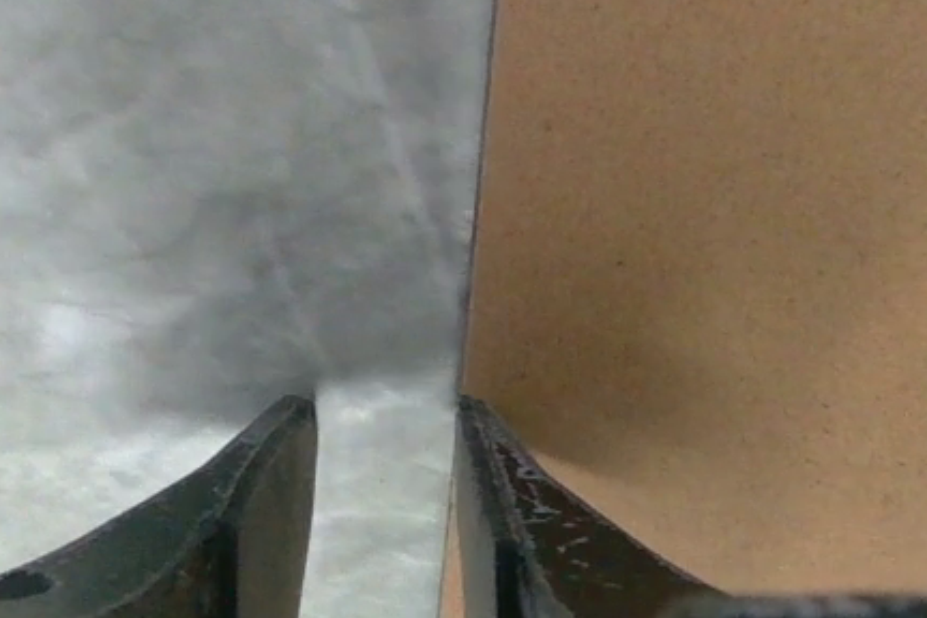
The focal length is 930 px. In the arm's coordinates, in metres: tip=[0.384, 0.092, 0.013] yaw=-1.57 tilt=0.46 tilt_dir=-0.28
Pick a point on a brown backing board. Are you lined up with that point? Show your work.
Brown backing board: pixel (900, 333)
Going straight down, the gripper lands at: (380, 399)
Error right in the image: about 0.079 m
Error up in the image: about 0.014 m
Image right, in the arm's axes = (cos(yaw), sin(yaw)) = (cos(-1.57), sin(-1.57)) = (0.001, -1.000)
Image up, in the arm's axes = (-sin(yaw), cos(yaw)) = (1.000, 0.001)
Move = error right * image right + error up * image up = 0.079 * (0.001, -1.000) + 0.014 * (1.000, 0.001) = (0.014, -0.079) m
Target = tip + move = (0.384, 0.092) + (0.014, -0.079) = (0.398, 0.013) m
Distance to move = sqrt(0.014^2 + (-0.079)^2) = 0.080 m
Lined up (within 0.02 m)? 0.080 >= 0.02, so no
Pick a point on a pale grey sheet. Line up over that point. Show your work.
Pale grey sheet: pixel (3, 54)
Going straight down, the gripper lands at: (380, 399)
Error right in the image: about -0.049 m
Error up in the image: about 0.057 m
Image right, in the arm's axes = (cos(yaw), sin(yaw)) = (cos(-1.57), sin(-1.57)) = (0.001, -1.000)
Image up, in the arm's axes = (-sin(yaw), cos(yaw)) = (1.000, 0.001)
Move = error right * image right + error up * image up = -0.049 * (0.001, -1.000) + 0.057 * (1.000, 0.001) = (0.057, 0.049) m
Target = tip + move = (0.384, 0.092) + (0.057, 0.049) = (0.441, 0.141) m
Distance to move = sqrt(0.057^2 + 0.049^2) = 0.075 m
Lined up to begin with (within 0.02 m)? 0.075 >= 0.02, so no
